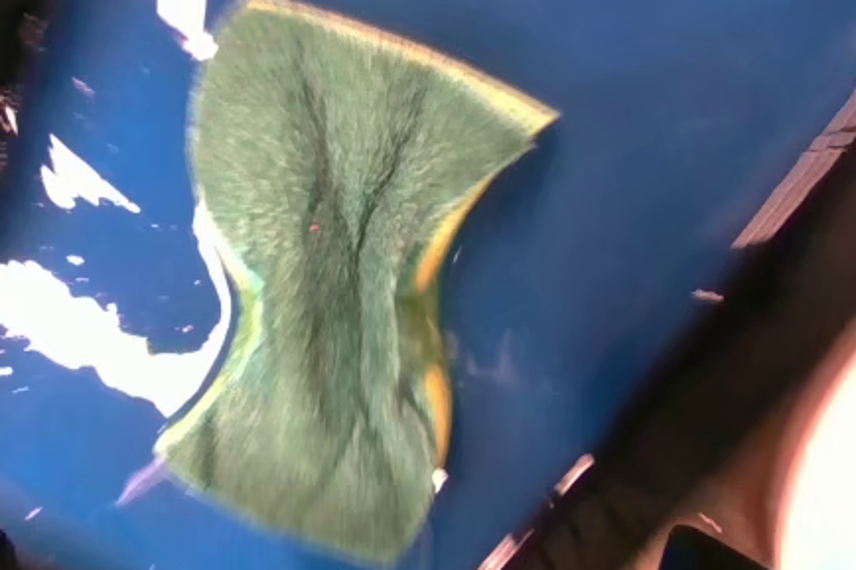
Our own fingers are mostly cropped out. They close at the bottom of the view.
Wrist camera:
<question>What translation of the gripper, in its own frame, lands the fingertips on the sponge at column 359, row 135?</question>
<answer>5 millimeters right, 53 millimeters up and 59 millimeters forward</answer>
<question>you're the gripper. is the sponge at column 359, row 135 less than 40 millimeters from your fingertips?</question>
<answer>no</answer>
